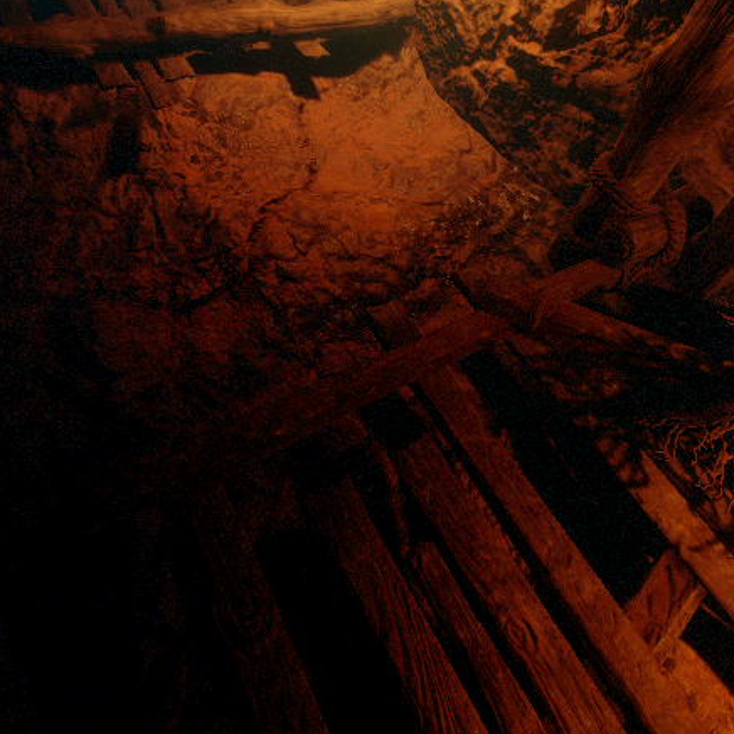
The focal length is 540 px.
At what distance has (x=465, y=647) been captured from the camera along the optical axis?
2421mm

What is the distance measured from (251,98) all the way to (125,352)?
279 cm

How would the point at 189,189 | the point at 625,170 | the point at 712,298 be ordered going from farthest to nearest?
the point at 189,189
the point at 712,298
the point at 625,170

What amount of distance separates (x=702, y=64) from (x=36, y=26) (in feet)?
15.0

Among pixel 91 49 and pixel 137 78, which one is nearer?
pixel 91 49

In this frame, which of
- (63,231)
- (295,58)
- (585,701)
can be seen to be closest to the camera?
(585,701)

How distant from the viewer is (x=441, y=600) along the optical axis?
8.20 feet

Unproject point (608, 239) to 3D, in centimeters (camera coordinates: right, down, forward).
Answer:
(152, -81, 325)

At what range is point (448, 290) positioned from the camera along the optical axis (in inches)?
158

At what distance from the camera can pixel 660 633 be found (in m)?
2.61

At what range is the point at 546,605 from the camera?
9.69ft

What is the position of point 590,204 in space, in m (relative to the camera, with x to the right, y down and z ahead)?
(1.45, -1.07, 3.34)

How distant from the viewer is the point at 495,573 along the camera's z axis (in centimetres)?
258

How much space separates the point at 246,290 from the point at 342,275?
0.69 m

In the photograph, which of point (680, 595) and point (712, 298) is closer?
point (680, 595)

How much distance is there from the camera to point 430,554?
2.59 meters

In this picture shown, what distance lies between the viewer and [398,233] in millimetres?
4203

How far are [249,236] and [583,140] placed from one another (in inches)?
110

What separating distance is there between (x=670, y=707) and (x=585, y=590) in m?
0.51

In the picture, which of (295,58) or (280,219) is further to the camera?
(295,58)

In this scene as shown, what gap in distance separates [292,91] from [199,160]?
4.14 ft

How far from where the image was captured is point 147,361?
3.35m

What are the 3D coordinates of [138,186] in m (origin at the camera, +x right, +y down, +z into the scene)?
(-1.84, -1.49, 4.28)
